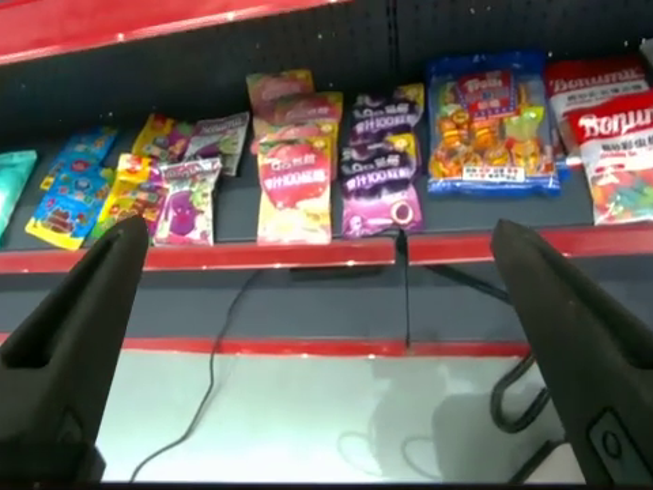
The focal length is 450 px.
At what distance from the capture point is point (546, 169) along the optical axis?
1.971 feet

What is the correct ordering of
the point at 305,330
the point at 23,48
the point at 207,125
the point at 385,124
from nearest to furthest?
the point at 23,48
the point at 385,124
the point at 207,125
the point at 305,330

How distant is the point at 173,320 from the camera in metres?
1.071

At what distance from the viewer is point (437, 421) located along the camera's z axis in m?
0.976

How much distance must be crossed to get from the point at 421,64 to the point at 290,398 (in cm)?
75.7

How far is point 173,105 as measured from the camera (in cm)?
80.8

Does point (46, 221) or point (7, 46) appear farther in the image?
point (46, 221)

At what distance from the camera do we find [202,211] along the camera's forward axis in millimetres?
680

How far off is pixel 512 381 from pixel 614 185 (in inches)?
20.25

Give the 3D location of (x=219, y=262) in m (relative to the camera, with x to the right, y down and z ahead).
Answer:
(-0.171, 0.028, 0.699)

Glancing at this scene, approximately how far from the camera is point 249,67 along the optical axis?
737 mm

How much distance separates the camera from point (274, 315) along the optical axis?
1034 mm

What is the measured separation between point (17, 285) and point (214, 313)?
64.6 cm

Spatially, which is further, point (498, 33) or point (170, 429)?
point (170, 429)

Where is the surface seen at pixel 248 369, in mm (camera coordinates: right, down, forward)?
(-194, 307, 1083)

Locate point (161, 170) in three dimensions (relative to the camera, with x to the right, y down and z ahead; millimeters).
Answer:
(-275, -123, 722)

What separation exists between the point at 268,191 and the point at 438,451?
2.200ft

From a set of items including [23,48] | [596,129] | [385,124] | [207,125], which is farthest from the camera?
[207,125]

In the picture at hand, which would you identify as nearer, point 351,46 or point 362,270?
point 351,46

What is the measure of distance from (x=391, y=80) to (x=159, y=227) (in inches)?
17.58

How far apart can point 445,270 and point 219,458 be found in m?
0.676

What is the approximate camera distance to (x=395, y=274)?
3.382 feet

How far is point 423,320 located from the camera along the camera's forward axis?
978mm
